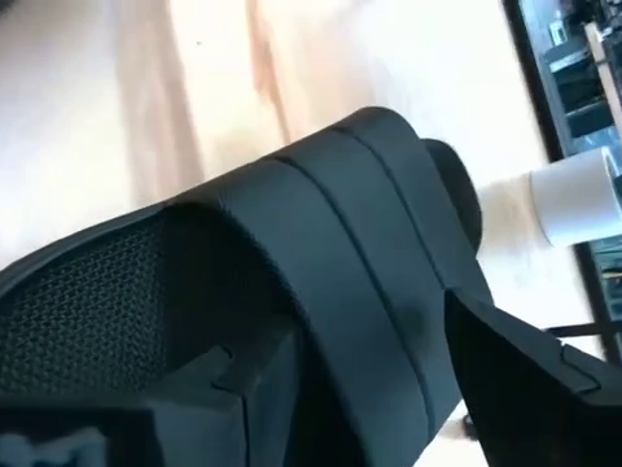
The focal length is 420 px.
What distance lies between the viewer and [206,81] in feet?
0.531

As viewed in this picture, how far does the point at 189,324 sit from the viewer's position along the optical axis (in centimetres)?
10.3

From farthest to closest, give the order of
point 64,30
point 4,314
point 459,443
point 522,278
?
point 522,278 > point 459,443 > point 64,30 > point 4,314

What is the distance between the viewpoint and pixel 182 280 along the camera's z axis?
0.104 m

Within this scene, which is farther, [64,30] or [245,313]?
[64,30]

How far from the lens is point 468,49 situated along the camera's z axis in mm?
407

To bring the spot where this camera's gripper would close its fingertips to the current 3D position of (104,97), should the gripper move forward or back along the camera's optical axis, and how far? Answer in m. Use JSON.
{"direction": "forward", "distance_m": 0.023}

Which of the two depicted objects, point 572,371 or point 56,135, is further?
point 56,135

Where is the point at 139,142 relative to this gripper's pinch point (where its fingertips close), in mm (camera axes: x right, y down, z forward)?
(-72, -48, 28)

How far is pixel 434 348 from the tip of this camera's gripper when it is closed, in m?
0.022

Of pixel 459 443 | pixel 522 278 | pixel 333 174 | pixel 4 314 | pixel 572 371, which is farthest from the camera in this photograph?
pixel 522 278

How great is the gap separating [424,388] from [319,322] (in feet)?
0.122

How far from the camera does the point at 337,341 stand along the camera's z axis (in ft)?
0.309

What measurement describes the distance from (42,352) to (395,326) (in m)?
0.079

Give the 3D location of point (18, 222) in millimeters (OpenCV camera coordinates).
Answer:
(-74, -3, 109)

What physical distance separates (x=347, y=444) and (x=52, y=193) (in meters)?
0.100

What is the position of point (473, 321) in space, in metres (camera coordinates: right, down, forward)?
(0.034, 0.018, 0.085)

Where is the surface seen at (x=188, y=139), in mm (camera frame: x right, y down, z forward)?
(-43, -33, 150)

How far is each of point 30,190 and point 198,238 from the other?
4.8 centimetres

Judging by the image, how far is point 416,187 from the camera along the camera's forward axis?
0.403 ft

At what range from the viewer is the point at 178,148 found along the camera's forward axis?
0.146 m

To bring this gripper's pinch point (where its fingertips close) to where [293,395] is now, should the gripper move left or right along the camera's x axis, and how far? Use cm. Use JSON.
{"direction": "left", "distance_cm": 2.0}

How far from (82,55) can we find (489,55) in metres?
0.449

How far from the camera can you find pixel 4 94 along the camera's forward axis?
0.113 metres

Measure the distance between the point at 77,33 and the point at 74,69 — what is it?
0.012 metres

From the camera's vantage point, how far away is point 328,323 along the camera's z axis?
94 mm
